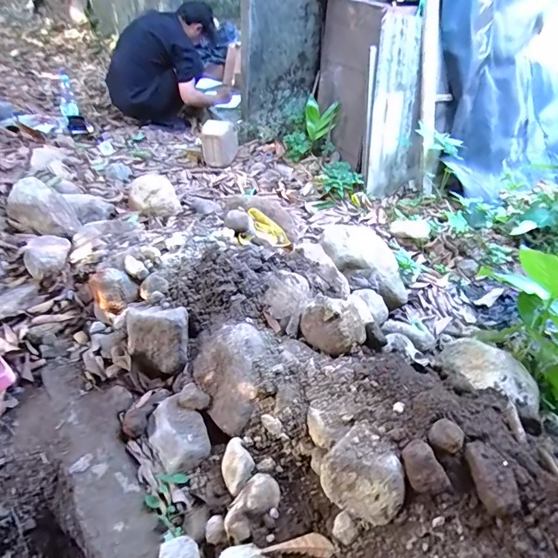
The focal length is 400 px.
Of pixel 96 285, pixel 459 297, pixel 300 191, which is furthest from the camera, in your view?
pixel 300 191

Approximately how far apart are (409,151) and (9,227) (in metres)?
1.737

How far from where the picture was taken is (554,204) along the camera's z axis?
1.712 meters

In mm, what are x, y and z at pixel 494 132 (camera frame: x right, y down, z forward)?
(1089, -741, 2042)

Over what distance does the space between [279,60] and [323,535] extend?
2.152 meters

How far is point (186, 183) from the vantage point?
6.601 ft

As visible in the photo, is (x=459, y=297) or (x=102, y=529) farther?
(x=459, y=297)

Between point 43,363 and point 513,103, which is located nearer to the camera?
point 43,363

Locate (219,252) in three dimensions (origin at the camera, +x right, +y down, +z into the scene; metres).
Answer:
(-0.145, -0.064, 0.982)

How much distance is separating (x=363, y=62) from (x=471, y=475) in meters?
2.138

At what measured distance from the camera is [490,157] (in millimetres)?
2062

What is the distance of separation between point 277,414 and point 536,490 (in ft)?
1.421

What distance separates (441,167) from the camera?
203.1cm

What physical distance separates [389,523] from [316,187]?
1.607 m

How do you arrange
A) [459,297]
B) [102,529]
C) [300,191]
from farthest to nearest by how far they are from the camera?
[300,191], [459,297], [102,529]

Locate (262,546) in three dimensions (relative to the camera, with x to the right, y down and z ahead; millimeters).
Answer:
(-28, 441, 667)

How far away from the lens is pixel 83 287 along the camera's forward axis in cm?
111.5

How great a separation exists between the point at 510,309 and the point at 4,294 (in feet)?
5.355

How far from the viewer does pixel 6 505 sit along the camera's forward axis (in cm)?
83.3

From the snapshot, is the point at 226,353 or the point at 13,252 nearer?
the point at 226,353

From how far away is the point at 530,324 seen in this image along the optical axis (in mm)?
1117

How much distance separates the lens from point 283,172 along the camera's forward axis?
2070mm

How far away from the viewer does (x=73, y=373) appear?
958 millimetres
